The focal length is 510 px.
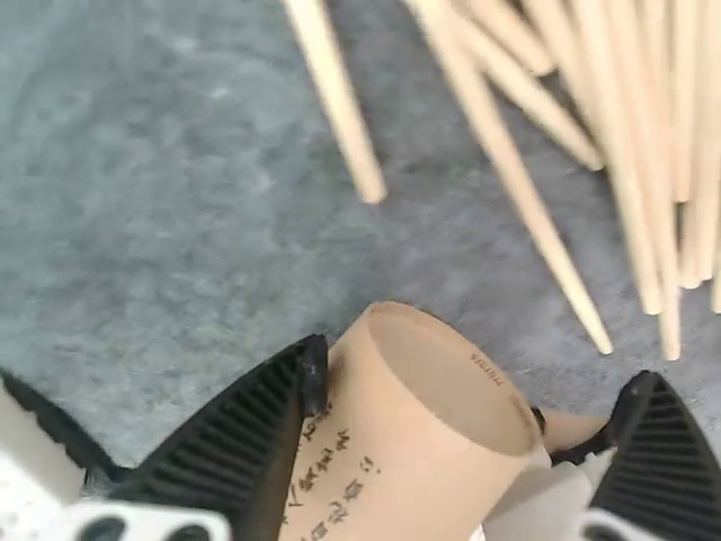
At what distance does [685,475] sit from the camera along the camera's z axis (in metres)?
0.084

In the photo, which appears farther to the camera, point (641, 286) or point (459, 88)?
point (641, 286)

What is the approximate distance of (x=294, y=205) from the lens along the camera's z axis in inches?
4.76

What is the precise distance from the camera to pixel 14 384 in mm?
136

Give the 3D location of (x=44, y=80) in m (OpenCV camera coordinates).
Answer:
(-0.062, -0.036, 0.096)

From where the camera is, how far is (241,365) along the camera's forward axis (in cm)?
15.0

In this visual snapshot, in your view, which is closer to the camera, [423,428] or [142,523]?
[142,523]

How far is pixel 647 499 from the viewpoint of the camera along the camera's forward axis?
81 millimetres

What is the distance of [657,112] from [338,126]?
0.071 meters

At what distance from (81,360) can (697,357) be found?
20.5 cm

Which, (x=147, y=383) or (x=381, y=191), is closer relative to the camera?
(x=381, y=191)

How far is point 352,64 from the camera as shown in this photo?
104 millimetres

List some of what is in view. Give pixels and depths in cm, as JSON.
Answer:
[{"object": "paper cup", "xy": [417, 451], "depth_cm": 11.2}]

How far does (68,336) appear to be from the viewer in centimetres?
13.3

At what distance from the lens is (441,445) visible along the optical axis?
0.111m

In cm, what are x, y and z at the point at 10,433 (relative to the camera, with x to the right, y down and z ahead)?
(-9.5, 4.3, 13.4)

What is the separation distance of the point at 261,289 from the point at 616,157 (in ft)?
0.306

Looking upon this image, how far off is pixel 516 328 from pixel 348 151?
84 millimetres
